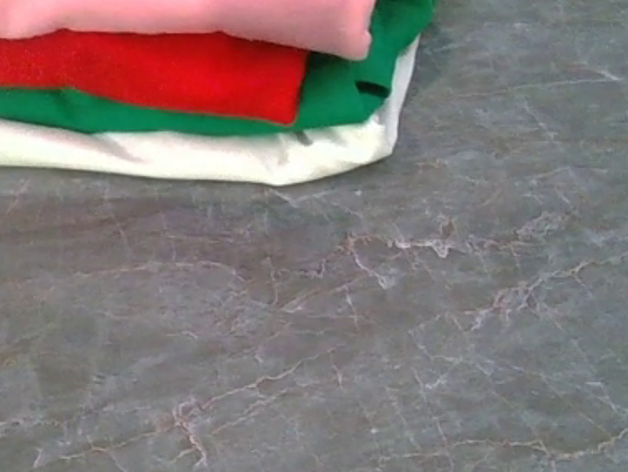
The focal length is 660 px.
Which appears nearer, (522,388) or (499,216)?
(522,388)

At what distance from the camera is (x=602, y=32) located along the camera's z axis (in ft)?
1.12

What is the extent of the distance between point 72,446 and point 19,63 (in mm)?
150

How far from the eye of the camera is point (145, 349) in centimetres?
20.6

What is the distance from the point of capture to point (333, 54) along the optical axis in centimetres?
23.4

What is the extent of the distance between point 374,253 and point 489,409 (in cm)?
6.9

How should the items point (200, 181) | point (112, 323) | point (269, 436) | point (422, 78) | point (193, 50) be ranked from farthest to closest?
point (422, 78), point (200, 181), point (193, 50), point (112, 323), point (269, 436)

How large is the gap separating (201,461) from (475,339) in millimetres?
93

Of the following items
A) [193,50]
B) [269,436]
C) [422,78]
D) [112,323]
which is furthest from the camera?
[422,78]

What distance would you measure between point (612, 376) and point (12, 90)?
0.791 ft

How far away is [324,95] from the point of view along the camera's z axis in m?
0.25

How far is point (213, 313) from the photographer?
217mm

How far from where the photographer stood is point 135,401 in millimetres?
192

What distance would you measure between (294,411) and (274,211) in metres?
0.09

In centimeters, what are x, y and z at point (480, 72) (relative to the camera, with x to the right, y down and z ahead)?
(7.6, -7.5, 31.8)

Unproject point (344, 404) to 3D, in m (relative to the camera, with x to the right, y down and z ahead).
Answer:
(0.009, 0.050, 0.193)

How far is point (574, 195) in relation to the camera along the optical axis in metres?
0.26

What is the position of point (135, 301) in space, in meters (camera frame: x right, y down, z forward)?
(-0.062, 0.023, 0.220)

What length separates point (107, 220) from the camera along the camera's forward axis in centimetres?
24.9

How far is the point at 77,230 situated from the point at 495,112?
18.3cm

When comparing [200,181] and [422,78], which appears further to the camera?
[422,78]

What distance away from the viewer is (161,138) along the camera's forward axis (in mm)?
261

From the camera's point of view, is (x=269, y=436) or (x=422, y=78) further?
(x=422, y=78)
